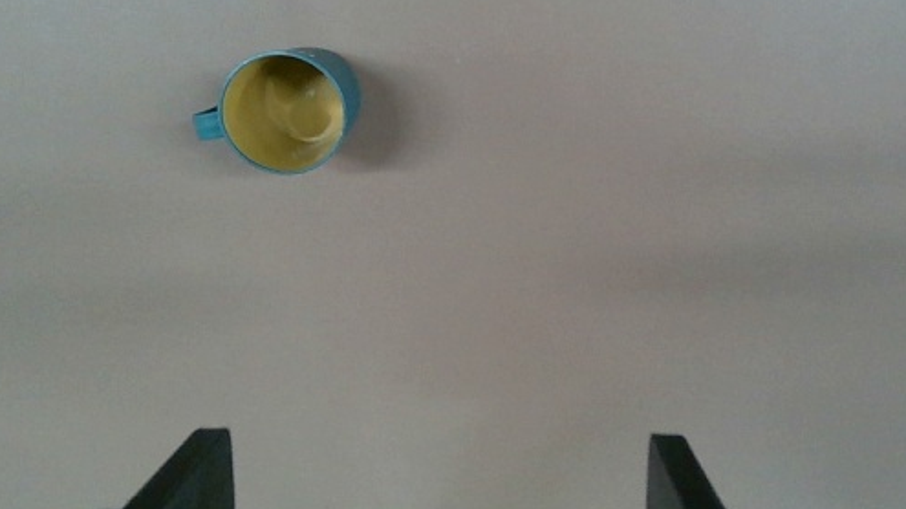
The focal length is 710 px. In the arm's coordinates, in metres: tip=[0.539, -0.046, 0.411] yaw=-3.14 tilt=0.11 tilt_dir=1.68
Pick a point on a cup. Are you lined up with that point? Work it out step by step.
Cup: pixel (288, 110)
Spot straight below the gripper: (467, 148)
Error right in the image ≈ -0.140 m
Error up in the image ≈ 0.032 m
Image right, in the arm's axes = (cos(yaw), sin(yaw)) = (cos(-3.14), sin(-3.14)) = (-1.000, -0.002)
Image up, in the arm's axes = (-sin(yaw), cos(yaw)) = (0.002, -1.000)
Move = error right × image right + error up × image up = -0.140 × (-1.000, -0.002) + 0.032 × (0.002, -1.000) = (0.140, -0.032) m
New position = tip + move = (0.539, -0.046) + (0.140, -0.032) = (0.679, -0.078) m
Length of the move = √(0.140² + (-0.032)²) = 0.144 m
Lined up (within 0.02 m)? 0.144 ≥ 0.02, so no
